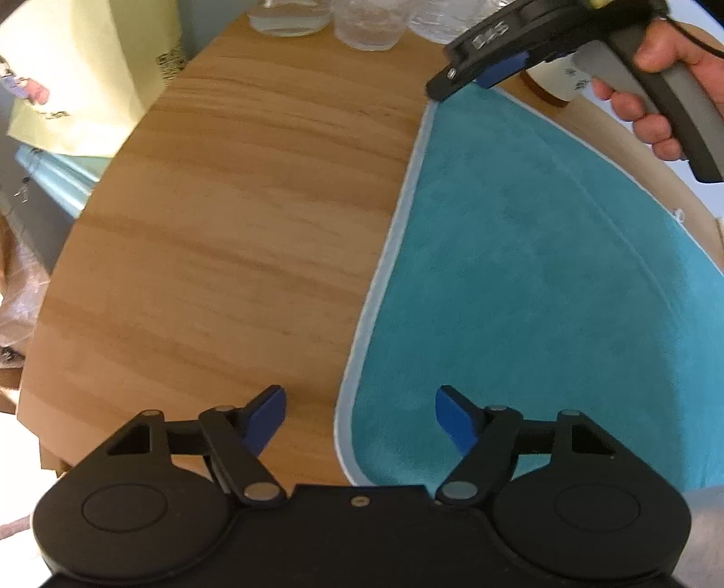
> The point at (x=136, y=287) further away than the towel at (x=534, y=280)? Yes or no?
no
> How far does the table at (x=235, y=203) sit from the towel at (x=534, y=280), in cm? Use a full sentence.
Taking depth into account, the towel at (x=534, y=280) and the table at (x=235, y=203) are 19.9 centimetres apart.
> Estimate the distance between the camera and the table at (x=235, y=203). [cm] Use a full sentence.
The z-distance from the camera to the table at (x=235, y=203) is 18.2 centimetres.
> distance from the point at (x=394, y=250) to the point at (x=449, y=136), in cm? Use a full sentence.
The distance separating the point at (x=394, y=250) and the point at (x=449, y=136) is roughly 10.9 centimetres.
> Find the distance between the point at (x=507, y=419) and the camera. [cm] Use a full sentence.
The depth of the point at (x=507, y=419) is 9.1 centimetres.
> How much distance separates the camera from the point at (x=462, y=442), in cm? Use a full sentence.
The camera sees the point at (x=462, y=442) at a depth of 11.2 centimetres.
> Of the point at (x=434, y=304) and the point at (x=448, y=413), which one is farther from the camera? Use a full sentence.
For the point at (x=448, y=413) versus the point at (x=434, y=304), the deeper object is the point at (x=434, y=304).
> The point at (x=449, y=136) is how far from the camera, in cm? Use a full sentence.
In this image, the depth of the point at (x=449, y=136) is roughly 22.2 centimetres.
